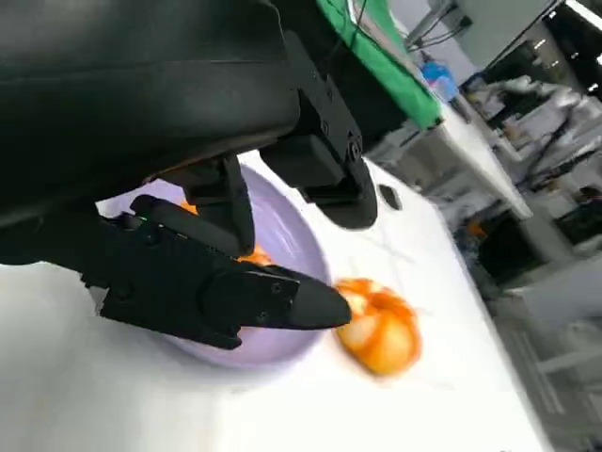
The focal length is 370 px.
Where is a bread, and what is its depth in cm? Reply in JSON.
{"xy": [382, 328], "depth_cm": 34.1}
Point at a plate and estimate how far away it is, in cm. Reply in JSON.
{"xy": [287, 247], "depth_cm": 36.9}
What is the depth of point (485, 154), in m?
1.378
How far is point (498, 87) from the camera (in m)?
2.296
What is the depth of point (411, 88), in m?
0.913
